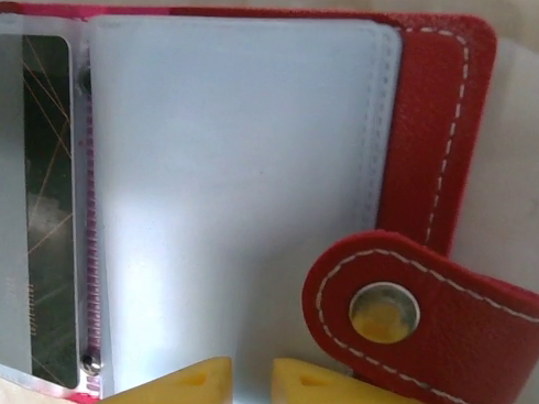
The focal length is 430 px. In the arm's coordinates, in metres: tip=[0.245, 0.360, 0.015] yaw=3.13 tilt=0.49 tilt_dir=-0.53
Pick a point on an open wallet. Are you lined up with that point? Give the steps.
Open wallet: at (439, 144)
Spot straight below the gripper: (255, 378)
Error right in the picture ≈ 0.033 m
Error up in the picture ≈ 0.050 m
Picture right, in the arm's axes = (cos(yaw), sin(yaw)) = (cos(3.13), sin(3.13)) = (-1.000, 0.012)
Picture up, in the arm's axes = (-sin(yaw), cos(yaw)) = (-0.012, -1.000)
Move = error right × picture right + error up × picture up = 0.033 × (-1.000, 0.012) + 0.050 × (-0.012, -1.000) = (-0.034, -0.050) m
Target = tip + move = (0.245, 0.360) + (-0.034, -0.050) = (0.211, 0.310) m
Distance to move = √((-0.034)² + (-0.050)²) = 0.060 m
Lined up (within 0.02 m)? 0.060 ≥ 0.02, so no
